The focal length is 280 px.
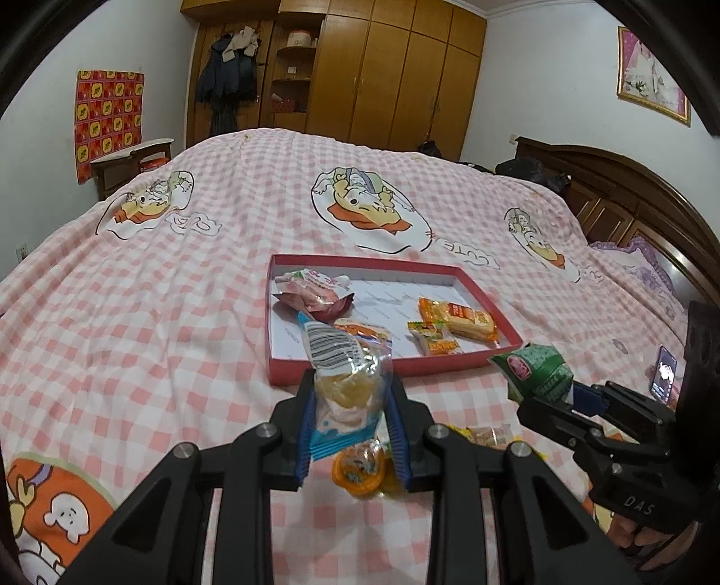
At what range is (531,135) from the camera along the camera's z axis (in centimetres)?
147.1

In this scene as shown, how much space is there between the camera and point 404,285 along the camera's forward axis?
0.39 metres

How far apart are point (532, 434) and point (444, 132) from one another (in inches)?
116.62

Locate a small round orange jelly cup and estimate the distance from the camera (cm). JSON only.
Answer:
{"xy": [360, 468], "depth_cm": 16.5}

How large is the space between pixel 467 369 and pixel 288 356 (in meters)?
0.18

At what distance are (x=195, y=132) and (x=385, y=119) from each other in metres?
2.16

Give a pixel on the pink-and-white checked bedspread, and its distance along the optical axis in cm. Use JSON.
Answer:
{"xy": [180, 315], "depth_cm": 24.5}

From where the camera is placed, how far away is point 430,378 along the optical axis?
25.2 centimetres

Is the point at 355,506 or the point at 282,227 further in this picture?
the point at 282,227

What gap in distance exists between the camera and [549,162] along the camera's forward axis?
1.31 meters

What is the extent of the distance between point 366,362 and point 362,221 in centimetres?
44.9

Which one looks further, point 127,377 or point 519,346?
point 519,346

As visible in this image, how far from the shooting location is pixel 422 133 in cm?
230.3

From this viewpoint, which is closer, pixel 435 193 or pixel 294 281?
pixel 294 281

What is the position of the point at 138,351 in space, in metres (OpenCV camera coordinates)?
(-0.203, 0.043, 0.209)

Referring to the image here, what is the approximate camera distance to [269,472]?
0.215 feet

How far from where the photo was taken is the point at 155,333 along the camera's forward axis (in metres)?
0.23

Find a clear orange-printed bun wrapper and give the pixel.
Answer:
[365,335]

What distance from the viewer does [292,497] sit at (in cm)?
15.1

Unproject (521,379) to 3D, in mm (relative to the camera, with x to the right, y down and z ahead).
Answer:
(94, 39, 125)
